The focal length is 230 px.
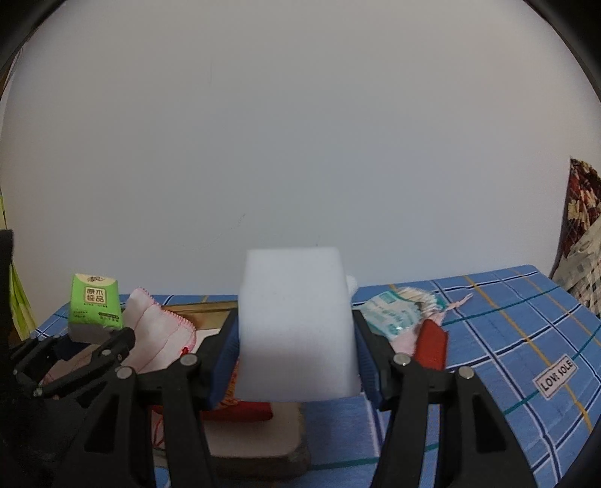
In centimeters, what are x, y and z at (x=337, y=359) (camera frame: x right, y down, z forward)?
(2.0, 4.8, 9.8)

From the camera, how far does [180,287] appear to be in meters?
0.401

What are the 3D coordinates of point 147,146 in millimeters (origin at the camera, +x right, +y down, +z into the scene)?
(-264, -195, 317)

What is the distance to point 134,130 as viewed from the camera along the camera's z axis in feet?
0.997

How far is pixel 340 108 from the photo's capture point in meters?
0.283

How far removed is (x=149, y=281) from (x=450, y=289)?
1.860 ft

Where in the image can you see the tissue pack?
(96, 306)

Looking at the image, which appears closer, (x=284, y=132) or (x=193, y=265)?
(x=284, y=132)

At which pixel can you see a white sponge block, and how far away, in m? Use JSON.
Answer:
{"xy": [297, 327], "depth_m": 0.106}

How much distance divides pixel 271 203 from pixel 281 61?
0.766 feet

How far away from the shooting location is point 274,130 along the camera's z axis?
0.994ft

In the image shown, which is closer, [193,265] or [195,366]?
[195,366]

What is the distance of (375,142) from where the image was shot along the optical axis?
11.65 inches

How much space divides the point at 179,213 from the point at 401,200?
0.364 m

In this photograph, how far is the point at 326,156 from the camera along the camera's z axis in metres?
0.311

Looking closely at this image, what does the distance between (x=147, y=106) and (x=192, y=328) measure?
0.389 m

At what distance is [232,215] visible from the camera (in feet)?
1.152

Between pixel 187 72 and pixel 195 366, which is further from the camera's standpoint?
pixel 187 72

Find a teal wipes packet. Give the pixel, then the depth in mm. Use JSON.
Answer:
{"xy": [394, 314], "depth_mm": 216}

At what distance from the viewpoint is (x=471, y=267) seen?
349 millimetres

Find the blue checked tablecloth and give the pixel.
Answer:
(507, 327)
